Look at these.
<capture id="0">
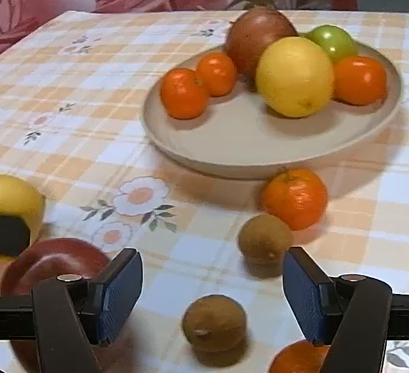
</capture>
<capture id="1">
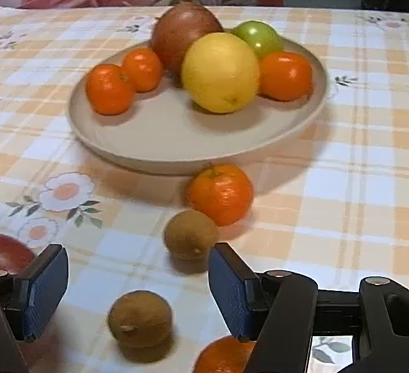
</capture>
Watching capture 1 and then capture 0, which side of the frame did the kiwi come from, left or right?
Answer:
Left.
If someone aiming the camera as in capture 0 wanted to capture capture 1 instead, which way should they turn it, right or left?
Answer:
Right.
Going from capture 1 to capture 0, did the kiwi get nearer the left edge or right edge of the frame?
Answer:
Right edge.
